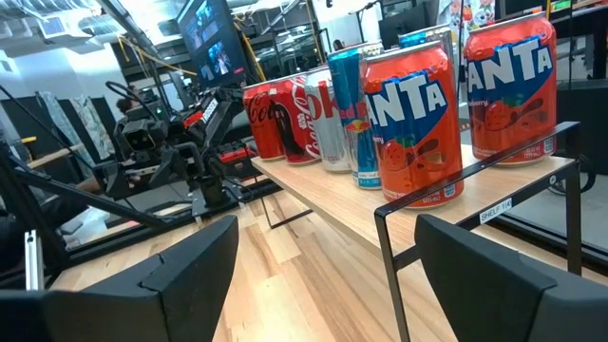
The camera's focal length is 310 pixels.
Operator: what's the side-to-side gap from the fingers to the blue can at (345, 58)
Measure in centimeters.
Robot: right 2.8 cm
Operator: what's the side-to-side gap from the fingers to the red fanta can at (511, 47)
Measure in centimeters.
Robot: right 15.3 cm
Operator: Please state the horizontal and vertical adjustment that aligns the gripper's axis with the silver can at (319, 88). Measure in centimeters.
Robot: right 0.9 cm; up 2.3 cm
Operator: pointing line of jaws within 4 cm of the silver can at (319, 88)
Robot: yes
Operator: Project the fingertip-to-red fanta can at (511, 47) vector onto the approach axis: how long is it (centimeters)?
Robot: about 16.2 cm
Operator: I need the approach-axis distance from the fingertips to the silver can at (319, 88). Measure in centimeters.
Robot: about 25.1 cm
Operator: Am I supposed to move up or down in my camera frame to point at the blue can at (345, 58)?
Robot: up
